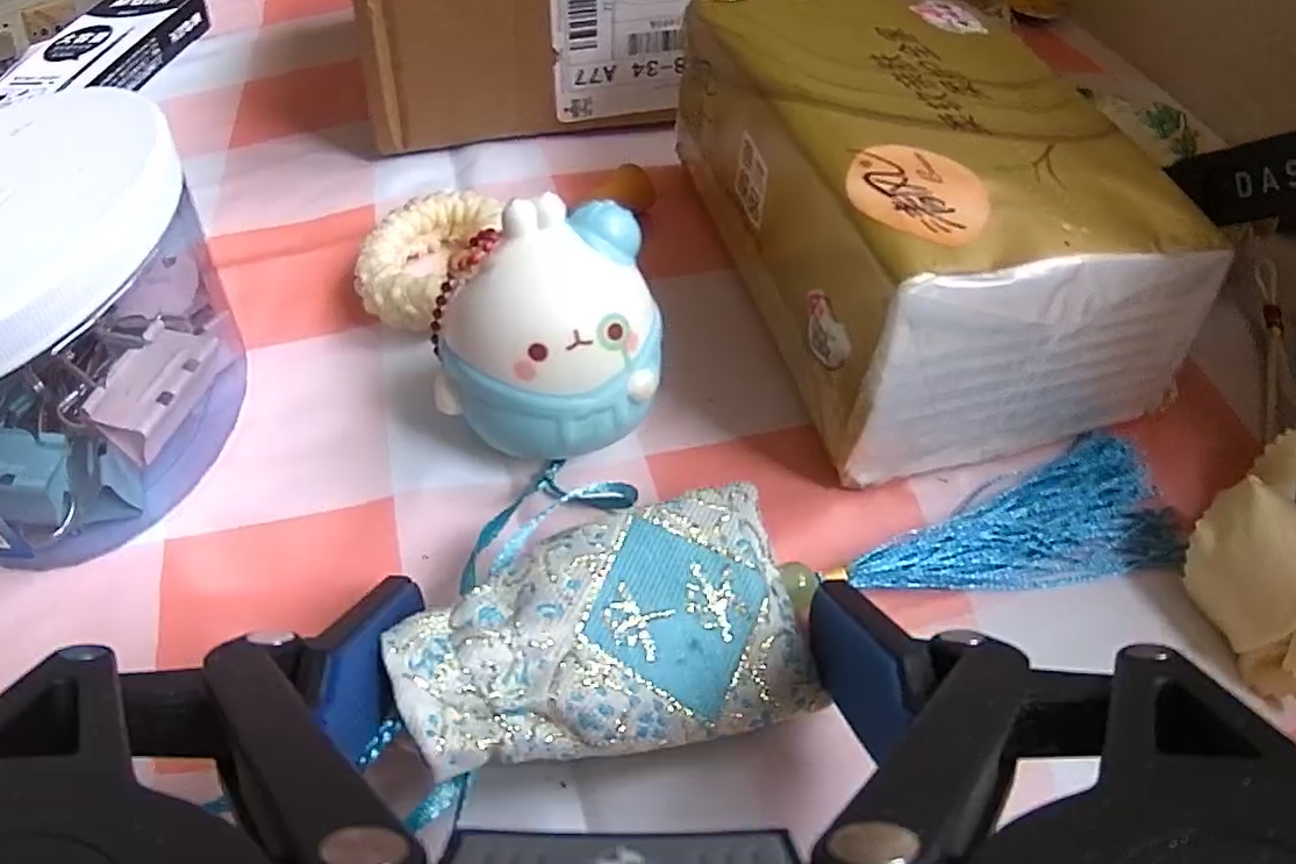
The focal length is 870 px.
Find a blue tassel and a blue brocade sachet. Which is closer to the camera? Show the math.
Blue tassel: pixel (1014, 522), depth ≈ 17.8 cm
Blue brocade sachet: pixel (618, 633), depth ≈ 12.9 cm
Compare the depths: 12.9 < 17.8
Closer to the camera: blue brocade sachet
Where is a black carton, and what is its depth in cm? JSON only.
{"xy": [107, 45], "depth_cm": 31.5}
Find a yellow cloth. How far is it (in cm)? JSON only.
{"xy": [1269, 598], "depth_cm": 14.0}
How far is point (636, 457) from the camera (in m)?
0.191
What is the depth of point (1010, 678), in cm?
8.6
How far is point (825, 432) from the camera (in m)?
0.184
